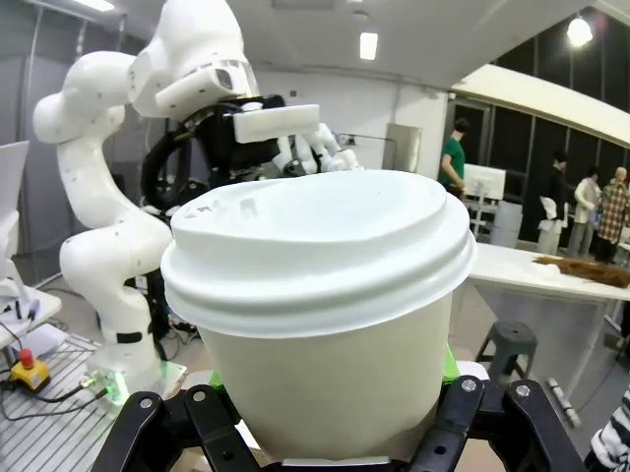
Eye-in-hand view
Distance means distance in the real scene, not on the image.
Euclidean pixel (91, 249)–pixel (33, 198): 11.4 feet
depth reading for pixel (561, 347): 7.8 feet
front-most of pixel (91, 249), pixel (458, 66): pixel (91, 249)
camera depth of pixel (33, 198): 9.4 feet
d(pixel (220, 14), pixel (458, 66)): 15.8 feet
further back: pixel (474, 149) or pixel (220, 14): pixel (474, 149)
